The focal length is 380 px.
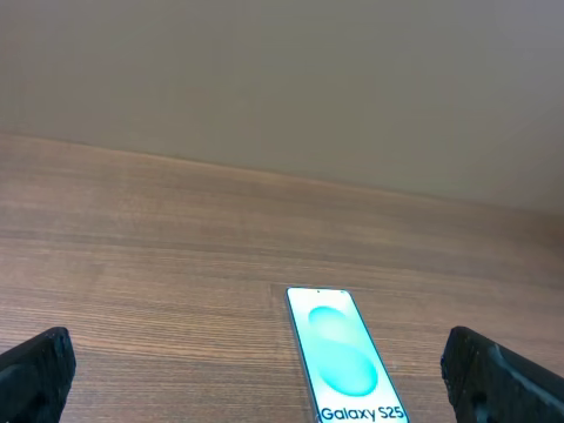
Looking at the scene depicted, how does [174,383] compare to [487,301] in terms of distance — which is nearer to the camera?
[174,383]

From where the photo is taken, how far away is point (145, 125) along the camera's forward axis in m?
0.577

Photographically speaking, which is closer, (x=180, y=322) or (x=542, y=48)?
(x=180, y=322)

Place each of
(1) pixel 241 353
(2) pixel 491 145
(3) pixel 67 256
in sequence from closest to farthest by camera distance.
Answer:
(1) pixel 241 353
(3) pixel 67 256
(2) pixel 491 145

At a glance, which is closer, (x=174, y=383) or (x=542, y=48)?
(x=174, y=383)

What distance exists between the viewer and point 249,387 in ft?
0.926

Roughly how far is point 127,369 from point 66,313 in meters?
0.077

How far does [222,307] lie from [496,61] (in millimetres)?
548

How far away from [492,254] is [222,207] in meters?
0.388

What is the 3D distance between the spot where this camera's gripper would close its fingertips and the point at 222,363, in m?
0.221

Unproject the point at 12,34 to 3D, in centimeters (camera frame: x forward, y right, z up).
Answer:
(49.4, -36.6, 24.0)

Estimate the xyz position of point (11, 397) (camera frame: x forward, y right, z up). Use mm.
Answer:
(69, -51, -35)

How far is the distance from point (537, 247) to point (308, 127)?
1.321 feet

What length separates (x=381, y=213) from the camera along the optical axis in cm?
59.7

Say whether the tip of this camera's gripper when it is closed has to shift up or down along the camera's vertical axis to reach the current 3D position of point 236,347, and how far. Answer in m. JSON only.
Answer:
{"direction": "down", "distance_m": 0.078}

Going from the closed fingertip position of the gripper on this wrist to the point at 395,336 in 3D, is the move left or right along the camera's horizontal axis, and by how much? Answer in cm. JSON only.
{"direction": "right", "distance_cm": 11.3}

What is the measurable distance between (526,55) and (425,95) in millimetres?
156

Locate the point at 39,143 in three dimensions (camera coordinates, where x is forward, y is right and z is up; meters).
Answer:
(0.546, -0.362, 0.101)

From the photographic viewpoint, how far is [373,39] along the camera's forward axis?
55.2 cm

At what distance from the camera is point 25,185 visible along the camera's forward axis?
446mm

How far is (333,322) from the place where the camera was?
0.361m

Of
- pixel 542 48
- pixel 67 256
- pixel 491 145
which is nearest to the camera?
pixel 67 256

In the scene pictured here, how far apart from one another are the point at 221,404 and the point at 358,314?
0.550 ft

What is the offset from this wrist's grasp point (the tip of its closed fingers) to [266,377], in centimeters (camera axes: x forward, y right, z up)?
(19.8, -0.6, -9.4)

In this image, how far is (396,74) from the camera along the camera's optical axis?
0.582 m

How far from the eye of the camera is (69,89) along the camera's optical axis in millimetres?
538

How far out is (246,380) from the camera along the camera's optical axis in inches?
11.32
